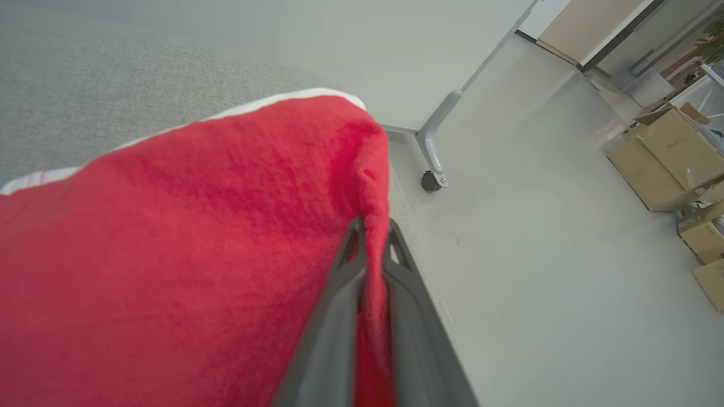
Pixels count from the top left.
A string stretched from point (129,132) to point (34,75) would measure 0.067 m.
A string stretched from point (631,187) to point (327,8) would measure 2.272 m.
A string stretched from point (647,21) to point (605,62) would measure 0.502 m.
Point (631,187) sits 1.863 m from the camera.
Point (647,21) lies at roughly 2.816 m from the camera.
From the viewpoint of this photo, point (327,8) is 0.519 m away.
